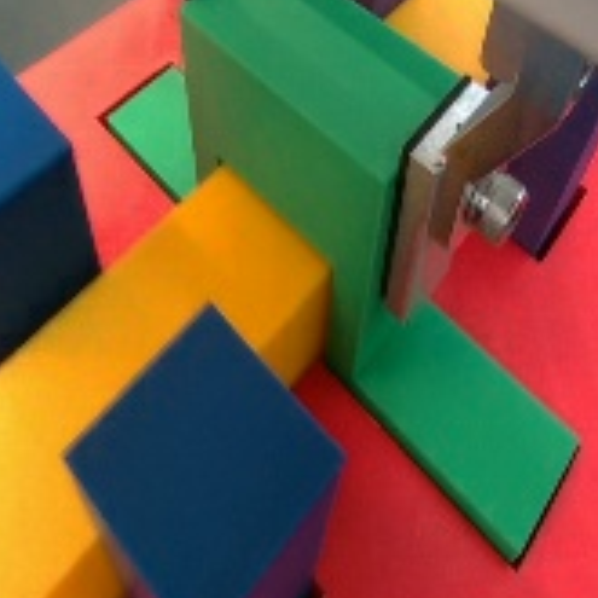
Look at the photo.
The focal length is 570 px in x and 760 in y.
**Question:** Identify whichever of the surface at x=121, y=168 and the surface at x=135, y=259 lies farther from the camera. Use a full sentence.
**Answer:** Comparing the surface at x=135, y=259 and the surface at x=121, y=168, the more distant object is the surface at x=121, y=168.

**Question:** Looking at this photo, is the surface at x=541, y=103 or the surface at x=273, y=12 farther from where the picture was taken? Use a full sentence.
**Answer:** Comparing how far the surface at x=541, y=103 and the surface at x=273, y=12 are from the camera, the farther is the surface at x=273, y=12.

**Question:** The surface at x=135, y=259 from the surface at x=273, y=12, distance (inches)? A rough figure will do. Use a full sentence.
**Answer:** Taking depth into account, the surface at x=135, y=259 and the surface at x=273, y=12 are 2 inches apart.

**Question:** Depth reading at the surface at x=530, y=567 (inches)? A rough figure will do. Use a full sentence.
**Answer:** Judging by eye, the surface at x=530, y=567 is 5 inches from the camera.

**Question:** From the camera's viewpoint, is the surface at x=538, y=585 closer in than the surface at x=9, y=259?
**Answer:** nope

